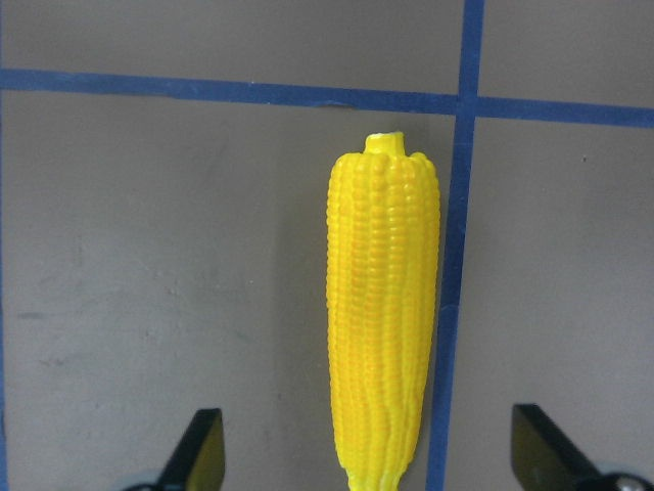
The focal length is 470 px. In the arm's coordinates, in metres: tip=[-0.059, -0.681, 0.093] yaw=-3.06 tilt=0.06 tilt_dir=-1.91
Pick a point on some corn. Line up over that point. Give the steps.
Corn: at (382, 196)
Spot straight below the gripper: (355, 375)
Offset right in the picture: about 0.012 m
Offset up in the picture: about 0.076 m
Picture right, in the arm's axes = (cos(yaw), sin(yaw)) = (cos(-3.06), sin(-3.06)) = (-0.997, -0.082)
Picture up, in the arm's axes = (-sin(yaw), cos(yaw)) = (0.082, -0.997)
Move = offset right * picture right + offset up * picture up = 0.012 * (-0.997, -0.082) + 0.076 * (0.082, -0.997) = (-0.006, -0.077) m
New position = tip + move = (-0.059, -0.681) + (-0.006, -0.077) = (-0.065, -0.758) m
Length of the move = sqrt((-0.006)^2 + (-0.077)^2) = 0.077 m
Lined up to begin with (within 0.02 m)? 0.077 >= 0.02, so no
